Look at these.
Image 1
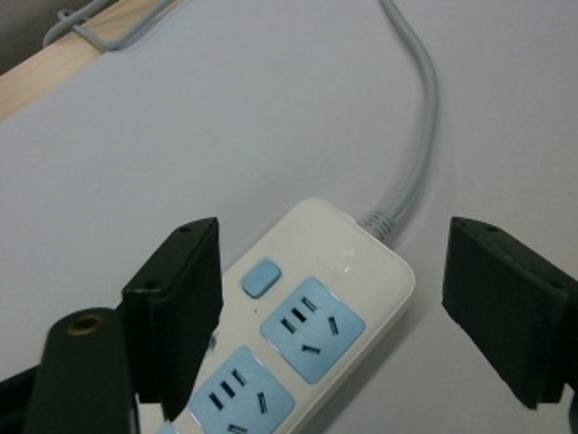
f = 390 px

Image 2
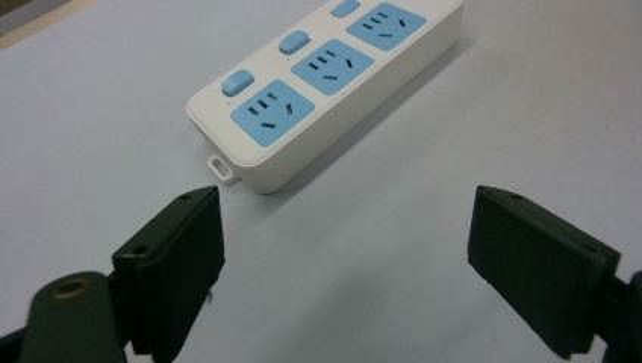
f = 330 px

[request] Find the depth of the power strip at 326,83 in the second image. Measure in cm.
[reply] 17.2
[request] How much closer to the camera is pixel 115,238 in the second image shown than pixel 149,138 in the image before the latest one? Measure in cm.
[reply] 10.1
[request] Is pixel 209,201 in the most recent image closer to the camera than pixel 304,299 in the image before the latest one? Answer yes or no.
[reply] yes
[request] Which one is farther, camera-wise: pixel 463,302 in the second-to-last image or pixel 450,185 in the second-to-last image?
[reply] pixel 450,185 in the second-to-last image
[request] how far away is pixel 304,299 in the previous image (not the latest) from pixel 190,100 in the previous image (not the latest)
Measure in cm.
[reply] 18.8
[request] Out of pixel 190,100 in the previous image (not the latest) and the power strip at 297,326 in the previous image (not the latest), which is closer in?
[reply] power strip at 297,326 in the previous image (not the latest)
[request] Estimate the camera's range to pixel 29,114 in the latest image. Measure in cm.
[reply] 25.5
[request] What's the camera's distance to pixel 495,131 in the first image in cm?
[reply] 23.7
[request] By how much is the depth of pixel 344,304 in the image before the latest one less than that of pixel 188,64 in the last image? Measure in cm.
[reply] 8.0
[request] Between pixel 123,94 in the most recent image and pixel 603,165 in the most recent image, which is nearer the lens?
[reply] pixel 603,165 in the most recent image
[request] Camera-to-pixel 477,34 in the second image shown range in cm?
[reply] 21.7
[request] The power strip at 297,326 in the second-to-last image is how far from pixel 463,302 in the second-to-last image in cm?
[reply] 9.2
